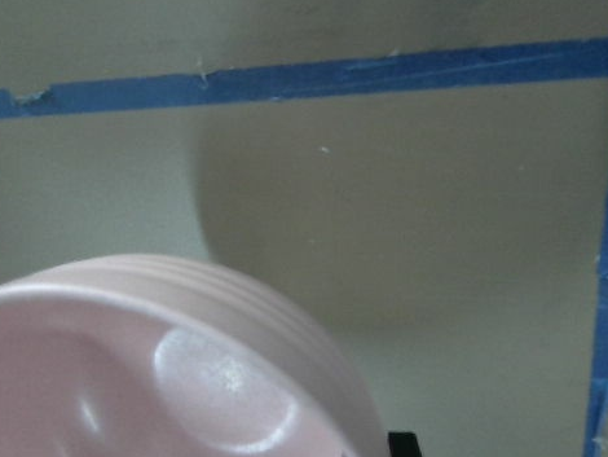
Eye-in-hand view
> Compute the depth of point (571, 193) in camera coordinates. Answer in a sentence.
The camera is 16 centimetres from point (571, 193).
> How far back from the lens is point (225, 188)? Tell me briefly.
19 centimetres, roughly.
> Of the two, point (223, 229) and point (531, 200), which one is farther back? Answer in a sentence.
Point (223, 229) sits farther back.
